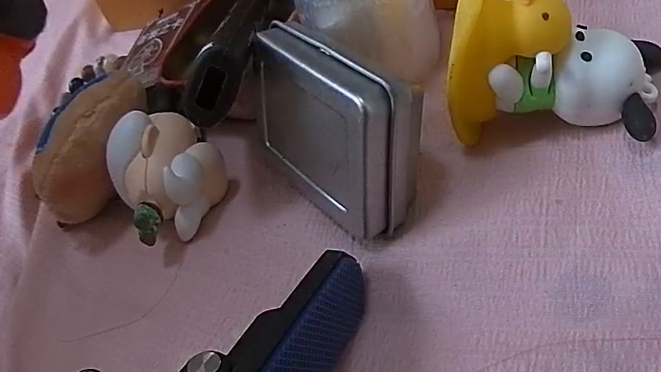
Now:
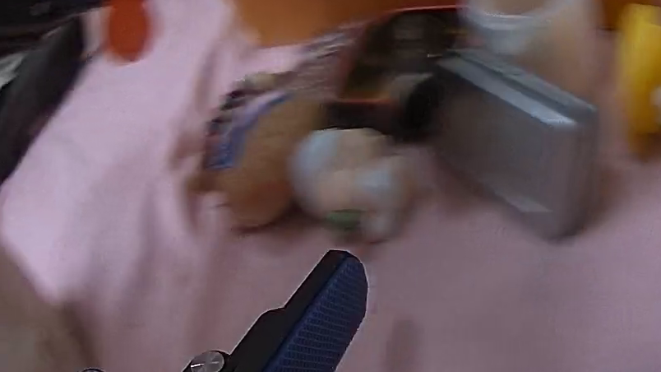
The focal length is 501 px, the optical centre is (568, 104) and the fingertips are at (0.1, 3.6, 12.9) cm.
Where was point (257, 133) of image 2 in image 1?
[70, 114]
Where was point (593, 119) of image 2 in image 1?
[411, 103]
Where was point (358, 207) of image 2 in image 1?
[158, 201]
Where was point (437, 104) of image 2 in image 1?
[238, 82]
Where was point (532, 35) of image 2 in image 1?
[354, 7]
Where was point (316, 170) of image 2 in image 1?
[124, 159]
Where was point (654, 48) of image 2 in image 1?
[489, 19]
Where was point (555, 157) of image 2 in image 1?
[364, 146]
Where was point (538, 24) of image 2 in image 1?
out of view
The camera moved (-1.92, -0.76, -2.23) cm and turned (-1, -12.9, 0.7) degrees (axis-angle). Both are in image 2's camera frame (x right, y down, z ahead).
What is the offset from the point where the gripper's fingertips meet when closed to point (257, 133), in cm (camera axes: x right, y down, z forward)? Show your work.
In image 1: (70, 114)
Lens distortion: large, but it has little effect on this depth
Without the rotation = (70, 114) rotated by (1, 12.9, -0.7) degrees = (256, 109)
Parallax in y = 109 − 133 = -24 px
Pixels from centre = 109 − 104 = 5 px
Depth = (focal length × move down − pixels from centre × move ahead) ÷ parallax = (501 × (-0.76) − 5 × (-2.23)) ÷ (-24) = (-380.76 − (-11.15)) ÷ (-24) = -369.61 ÷ (-24) = 15.4 cm
Right of the camera ≈ -11.1 cm
Down from the camera ≈ 1.1 cm
Offset = (right, down, depth) − fingertips = (-11.1, 1.1, 15.4) − (0.1, 3.6, 12.9) = (-11.2, -2.5, 2.5) cm
If I closed now, would that point be between the fingertips? no
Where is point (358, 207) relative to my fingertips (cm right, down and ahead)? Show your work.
In image 1: (158, 201)
Lens distortion: too large to triangulate
Depth ≈ 15.5 cm
Right of the camera ≈ -7.0 cm
Down from the camera ≈ 3.5 cm
Offset = (right, down, depth) − fingertips = (-7.0, 3.5, 15.5) − (0.1, 3.6, 12.9) = (-7.1, -0.1, 2.6) cm
If I closed now, would that point be between the fingertips? no
